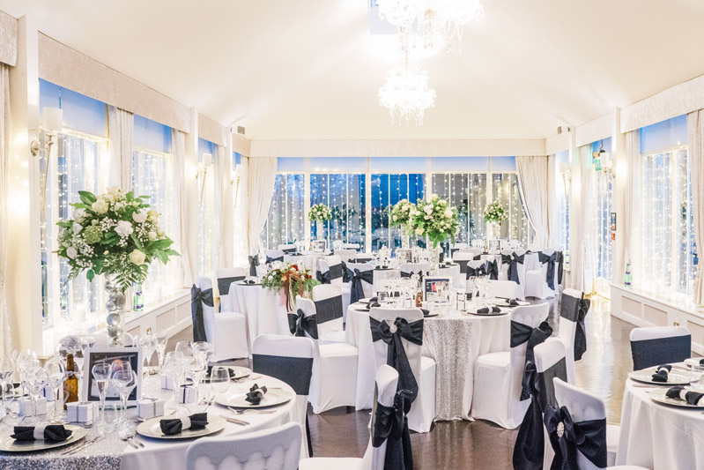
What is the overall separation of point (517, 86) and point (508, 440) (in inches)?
369

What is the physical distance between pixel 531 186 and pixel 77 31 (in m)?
11.8

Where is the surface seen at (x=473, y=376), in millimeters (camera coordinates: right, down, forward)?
(992, 1150, 5484)

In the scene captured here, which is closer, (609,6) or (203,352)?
(203,352)

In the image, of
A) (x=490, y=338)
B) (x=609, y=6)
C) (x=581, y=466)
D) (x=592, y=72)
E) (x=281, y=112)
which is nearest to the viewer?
(x=581, y=466)

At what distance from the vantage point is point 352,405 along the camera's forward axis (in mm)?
5809

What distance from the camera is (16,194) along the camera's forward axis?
18.5ft

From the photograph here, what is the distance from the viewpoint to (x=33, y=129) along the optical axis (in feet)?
18.7

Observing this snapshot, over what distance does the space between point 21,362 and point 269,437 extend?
4.64 feet

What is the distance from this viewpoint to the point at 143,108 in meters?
8.52

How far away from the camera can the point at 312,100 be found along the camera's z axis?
47.2ft

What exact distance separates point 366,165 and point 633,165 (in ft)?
23.6

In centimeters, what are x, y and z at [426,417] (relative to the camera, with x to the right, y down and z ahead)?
(57, 141, 521)

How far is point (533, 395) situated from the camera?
404cm

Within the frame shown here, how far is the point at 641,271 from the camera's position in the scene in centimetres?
1059

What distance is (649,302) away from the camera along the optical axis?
29.5 feet

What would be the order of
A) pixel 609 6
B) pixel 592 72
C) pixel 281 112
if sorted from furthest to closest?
pixel 281 112 → pixel 592 72 → pixel 609 6

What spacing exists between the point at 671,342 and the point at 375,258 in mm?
7925

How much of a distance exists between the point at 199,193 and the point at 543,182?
27.2 ft

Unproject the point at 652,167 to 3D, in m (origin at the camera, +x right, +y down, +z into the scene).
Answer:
(4.64, -1.03, 10.38)

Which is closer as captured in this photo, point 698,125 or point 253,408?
point 253,408

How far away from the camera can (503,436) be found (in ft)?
16.7

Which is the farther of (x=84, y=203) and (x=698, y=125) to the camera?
(x=698, y=125)
